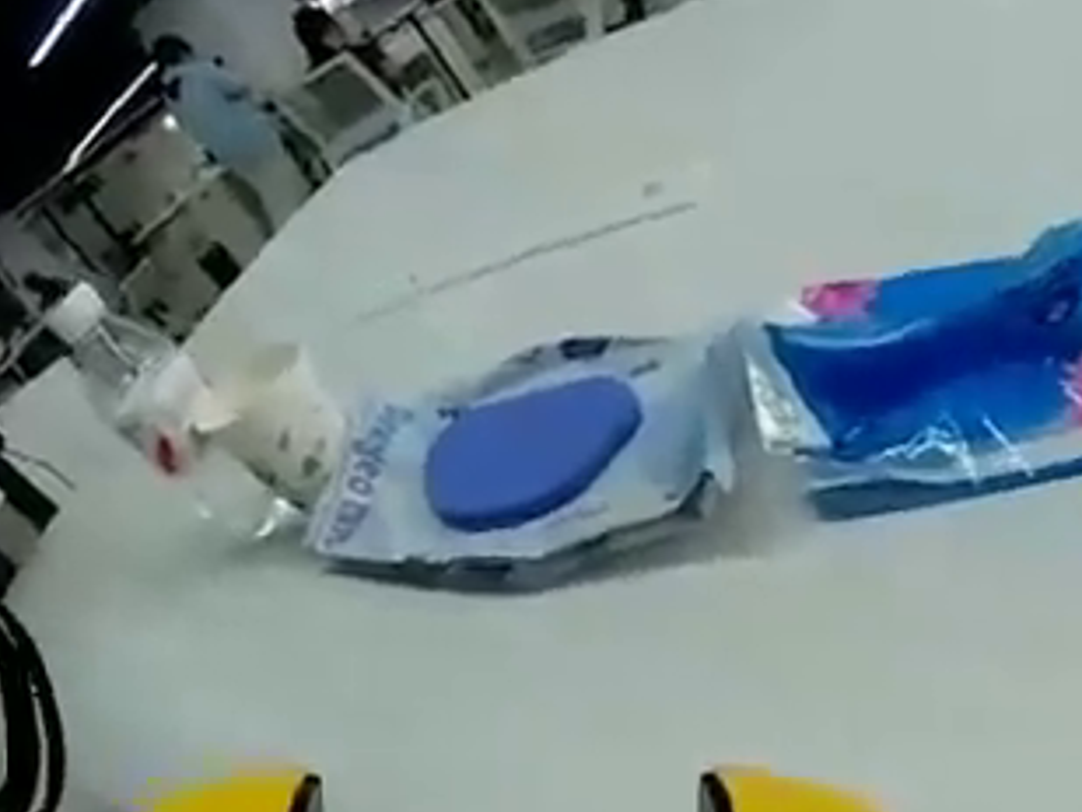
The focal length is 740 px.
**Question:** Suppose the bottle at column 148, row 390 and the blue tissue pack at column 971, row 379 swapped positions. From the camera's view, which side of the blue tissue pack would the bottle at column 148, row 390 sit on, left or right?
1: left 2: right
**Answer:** 2

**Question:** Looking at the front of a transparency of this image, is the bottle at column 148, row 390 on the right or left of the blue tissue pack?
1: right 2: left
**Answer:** 2

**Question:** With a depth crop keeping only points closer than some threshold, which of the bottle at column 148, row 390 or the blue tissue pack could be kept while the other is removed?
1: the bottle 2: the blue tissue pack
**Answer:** 2

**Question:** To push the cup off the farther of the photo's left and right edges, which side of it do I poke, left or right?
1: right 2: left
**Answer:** 2

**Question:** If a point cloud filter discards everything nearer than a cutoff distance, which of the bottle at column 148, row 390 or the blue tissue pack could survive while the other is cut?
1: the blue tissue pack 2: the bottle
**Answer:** 2

